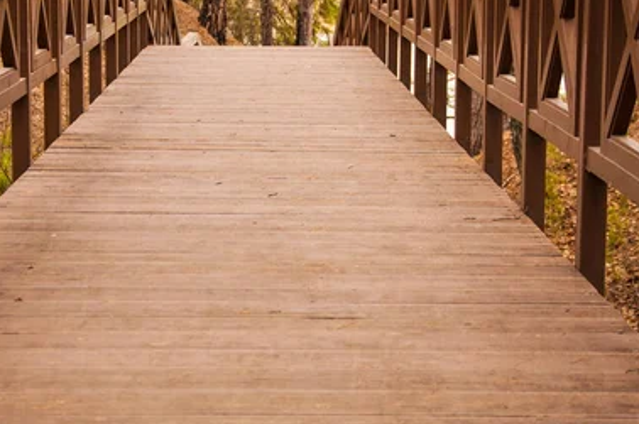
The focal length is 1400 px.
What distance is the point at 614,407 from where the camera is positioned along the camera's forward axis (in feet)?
10.8

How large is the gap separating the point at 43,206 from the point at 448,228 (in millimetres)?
1596

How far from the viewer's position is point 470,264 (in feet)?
15.4

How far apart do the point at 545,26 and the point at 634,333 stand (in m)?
1.76

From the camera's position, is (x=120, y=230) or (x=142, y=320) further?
(x=120, y=230)

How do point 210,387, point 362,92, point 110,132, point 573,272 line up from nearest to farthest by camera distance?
point 210,387, point 573,272, point 110,132, point 362,92

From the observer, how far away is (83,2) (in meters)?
7.96

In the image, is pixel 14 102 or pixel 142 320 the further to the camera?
pixel 14 102

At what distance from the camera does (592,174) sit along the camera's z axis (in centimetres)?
462

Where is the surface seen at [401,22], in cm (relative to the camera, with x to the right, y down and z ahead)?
(56, -129, 951)

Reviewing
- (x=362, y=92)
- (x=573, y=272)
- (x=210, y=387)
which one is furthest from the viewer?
(x=362, y=92)

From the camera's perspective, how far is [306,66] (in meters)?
10.0

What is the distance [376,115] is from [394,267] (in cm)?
335

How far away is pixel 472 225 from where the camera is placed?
528 cm

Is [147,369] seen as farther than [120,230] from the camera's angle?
No

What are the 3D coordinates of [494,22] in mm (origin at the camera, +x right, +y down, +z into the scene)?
(783, -847, 6276)

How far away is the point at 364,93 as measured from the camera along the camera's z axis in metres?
8.73

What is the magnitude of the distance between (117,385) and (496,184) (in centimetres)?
296

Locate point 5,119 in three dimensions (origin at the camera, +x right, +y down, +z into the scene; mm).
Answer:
(-2522, -748, 11173)

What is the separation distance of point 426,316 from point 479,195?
6.03ft

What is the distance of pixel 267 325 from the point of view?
13.0ft

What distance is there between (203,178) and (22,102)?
94 cm

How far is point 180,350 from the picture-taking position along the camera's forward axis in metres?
3.71
